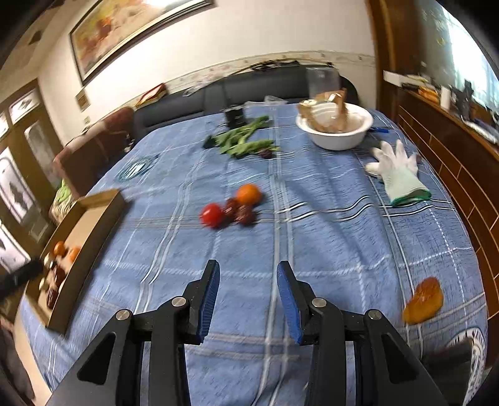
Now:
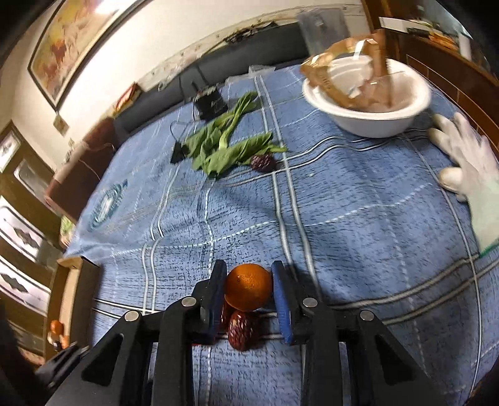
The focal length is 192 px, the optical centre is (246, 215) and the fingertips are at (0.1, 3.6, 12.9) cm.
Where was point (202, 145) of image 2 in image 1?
[227, 140]
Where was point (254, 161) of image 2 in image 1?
[260, 153]
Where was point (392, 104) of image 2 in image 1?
[344, 130]
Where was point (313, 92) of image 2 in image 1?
[302, 121]
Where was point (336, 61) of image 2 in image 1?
[318, 105]
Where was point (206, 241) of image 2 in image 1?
[228, 182]
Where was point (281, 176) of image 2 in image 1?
[274, 161]
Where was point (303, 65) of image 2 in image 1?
[299, 104]
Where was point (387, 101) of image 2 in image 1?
[342, 129]
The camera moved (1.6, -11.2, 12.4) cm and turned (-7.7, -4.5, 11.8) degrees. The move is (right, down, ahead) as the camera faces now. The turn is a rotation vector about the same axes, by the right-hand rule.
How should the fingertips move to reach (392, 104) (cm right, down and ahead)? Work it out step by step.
Same point in image 1: (344, 130)
Lens distortion: too large to triangulate
Depth ≈ 12.3 cm
Right of the camera ≈ 14.3 cm
Down from the camera ≈ -10.9 cm
From the fingertips = (right, down, depth) − fingertips = (14.3, -10.9, 12.3) − (0.1, 3.6, 12.9) = (14.2, -14.5, -0.6) cm
Between the fingers? no
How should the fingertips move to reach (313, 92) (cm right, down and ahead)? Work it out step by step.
Same point in image 1: (302, 121)
Lens distortion: significant, but it mostly cancels in the depth
Corrected for the turn = (302, 121) rotated by (7.7, 4.5, -11.8) degrees = (299, 71)
Disparity in y = 71 − 92 = -21 px
Pixels from centre = 71 − 215 = -144 px
Depth = (focal length × move down − pixels from centre × move ahead) ÷ disparity = (192 × (-11.2) − (-144) × 12.4) ÷ (-21) = (-2150.4 − (-1785.6)) ÷ (-21) = -364.8 ÷ (-21) = 17.4 cm
Right of the camera ≈ 7.5 cm
Down from the camera ≈ -13.7 cm
From the fingertips = (right, down, depth) − fingertips = (7.5, -13.7, 17.4) − (0.1, 3.6, 12.9) = (7.4, -17.3, 4.5) cm
Between the fingers? no
